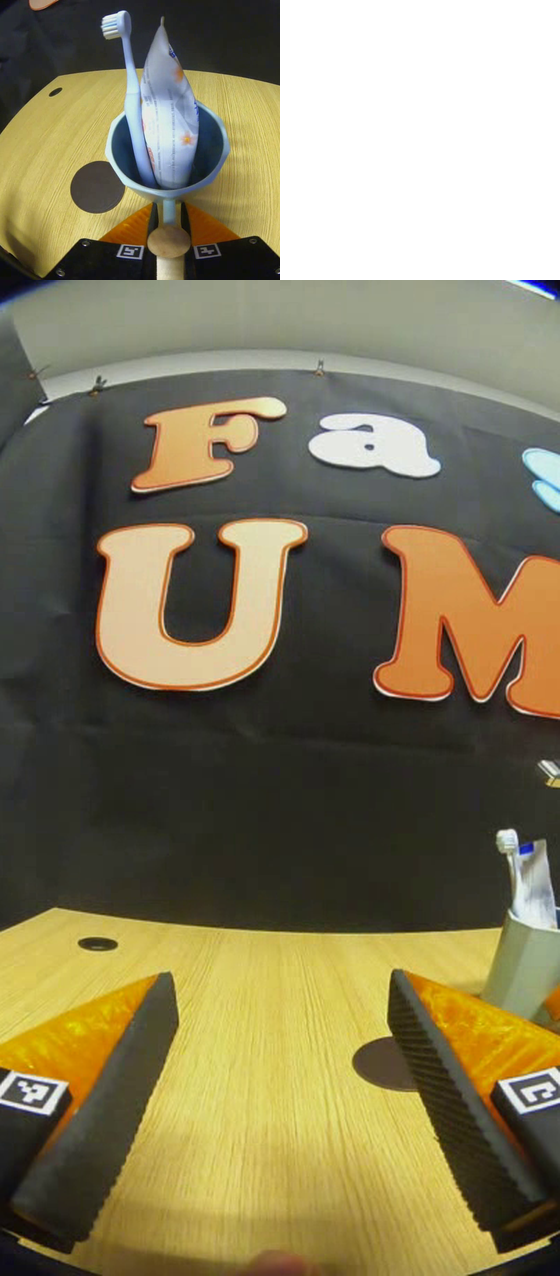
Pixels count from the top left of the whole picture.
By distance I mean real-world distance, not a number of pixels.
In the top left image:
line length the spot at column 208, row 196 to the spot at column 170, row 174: 4.6 inches.
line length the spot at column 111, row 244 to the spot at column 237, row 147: 9.4 inches.
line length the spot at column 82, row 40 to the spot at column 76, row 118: 13.2 inches.
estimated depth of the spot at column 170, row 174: 4.2 inches.
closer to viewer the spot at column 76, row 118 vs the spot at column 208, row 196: The spot at column 208, row 196.
